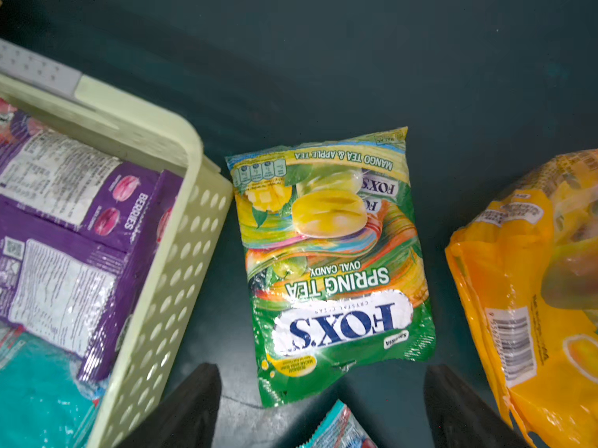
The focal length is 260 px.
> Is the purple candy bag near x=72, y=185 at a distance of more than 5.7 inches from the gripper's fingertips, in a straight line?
yes
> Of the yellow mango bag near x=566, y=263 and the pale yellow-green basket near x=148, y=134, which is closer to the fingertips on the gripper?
the pale yellow-green basket
